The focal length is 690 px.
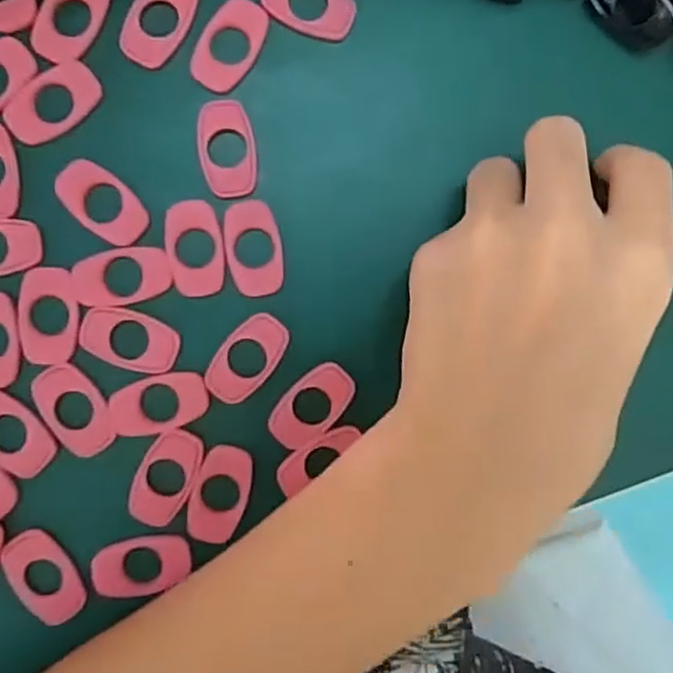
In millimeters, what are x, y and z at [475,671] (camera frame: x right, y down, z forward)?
(54, 128, 278)

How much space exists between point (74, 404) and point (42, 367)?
16mm

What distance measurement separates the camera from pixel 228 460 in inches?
9.63

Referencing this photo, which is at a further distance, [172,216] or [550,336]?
[172,216]

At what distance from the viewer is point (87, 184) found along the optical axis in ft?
0.751

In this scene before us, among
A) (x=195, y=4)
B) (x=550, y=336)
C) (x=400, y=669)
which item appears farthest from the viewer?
(x=400, y=669)

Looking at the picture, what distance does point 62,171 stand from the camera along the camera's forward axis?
22.6 cm

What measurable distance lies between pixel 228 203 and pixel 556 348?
0.391ft

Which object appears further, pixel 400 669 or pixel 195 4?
pixel 400 669

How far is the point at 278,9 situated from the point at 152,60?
4.6 centimetres

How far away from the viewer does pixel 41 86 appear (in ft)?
0.740

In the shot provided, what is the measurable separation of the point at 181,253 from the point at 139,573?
0.111m

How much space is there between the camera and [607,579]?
1.128ft

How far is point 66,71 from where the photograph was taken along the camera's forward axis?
22.5 centimetres

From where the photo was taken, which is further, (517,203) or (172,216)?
(172,216)

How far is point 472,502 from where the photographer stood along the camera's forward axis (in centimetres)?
17.5

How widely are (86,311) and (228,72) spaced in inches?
3.70

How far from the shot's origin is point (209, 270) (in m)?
0.234

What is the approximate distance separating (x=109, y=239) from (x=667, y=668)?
0.310 metres

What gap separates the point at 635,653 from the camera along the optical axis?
1.081 ft

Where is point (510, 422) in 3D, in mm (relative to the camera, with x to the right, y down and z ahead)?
(43, 21, 172)

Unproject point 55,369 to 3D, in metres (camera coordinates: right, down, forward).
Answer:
(-0.093, 0.010, 0.234)

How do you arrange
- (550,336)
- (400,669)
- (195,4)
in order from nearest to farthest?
1. (550,336)
2. (195,4)
3. (400,669)
